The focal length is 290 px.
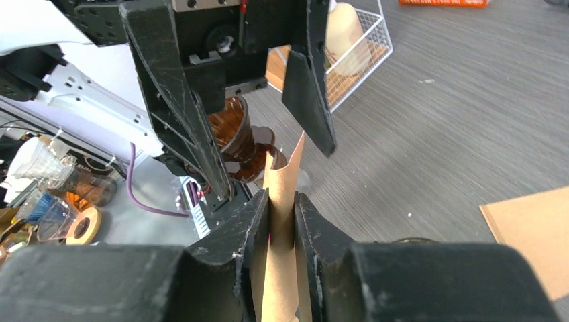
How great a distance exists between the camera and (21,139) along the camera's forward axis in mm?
713

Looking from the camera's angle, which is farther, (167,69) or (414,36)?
(414,36)

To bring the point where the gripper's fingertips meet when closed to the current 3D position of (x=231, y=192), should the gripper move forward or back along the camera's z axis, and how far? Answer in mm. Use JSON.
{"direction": "forward", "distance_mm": 45}

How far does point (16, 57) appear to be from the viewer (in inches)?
14.83

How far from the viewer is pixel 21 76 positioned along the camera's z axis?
0.381m

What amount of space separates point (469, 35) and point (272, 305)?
56.6 cm

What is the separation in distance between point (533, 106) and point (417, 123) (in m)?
0.149

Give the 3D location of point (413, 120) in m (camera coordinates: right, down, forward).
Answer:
(0.209, -0.069, 0.475)

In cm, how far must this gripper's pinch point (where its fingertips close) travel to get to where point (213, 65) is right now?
11.2

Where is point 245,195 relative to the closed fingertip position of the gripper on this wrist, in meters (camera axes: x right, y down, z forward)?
(-0.076, 0.049, 0.421)

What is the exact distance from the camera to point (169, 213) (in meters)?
0.666

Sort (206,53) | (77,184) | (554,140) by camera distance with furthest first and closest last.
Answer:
(77,184)
(554,140)
(206,53)

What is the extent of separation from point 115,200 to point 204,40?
31.07 inches

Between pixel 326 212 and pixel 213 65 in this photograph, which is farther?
pixel 326 212

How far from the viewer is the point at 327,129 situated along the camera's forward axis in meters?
0.220

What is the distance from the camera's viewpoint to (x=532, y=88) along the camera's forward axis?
0.405 meters

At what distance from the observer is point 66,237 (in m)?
0.828

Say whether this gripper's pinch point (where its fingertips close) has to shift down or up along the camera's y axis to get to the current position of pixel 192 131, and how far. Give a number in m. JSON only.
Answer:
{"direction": "up", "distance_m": 0.036}

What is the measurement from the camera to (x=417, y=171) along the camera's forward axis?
434 mm

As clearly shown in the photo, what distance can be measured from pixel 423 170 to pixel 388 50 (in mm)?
268

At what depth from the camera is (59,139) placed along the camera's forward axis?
0.761 metres

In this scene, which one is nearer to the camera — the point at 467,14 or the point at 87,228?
the point at 467,14

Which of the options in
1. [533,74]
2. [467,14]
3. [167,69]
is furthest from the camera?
[467,14]

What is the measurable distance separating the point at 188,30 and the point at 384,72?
1.481 feet

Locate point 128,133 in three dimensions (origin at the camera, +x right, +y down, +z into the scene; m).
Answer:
(-0.269, -0.048, 0.491)

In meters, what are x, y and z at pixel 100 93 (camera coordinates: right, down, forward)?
(-0.294, -0.108, 0.454)

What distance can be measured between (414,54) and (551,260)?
385mm
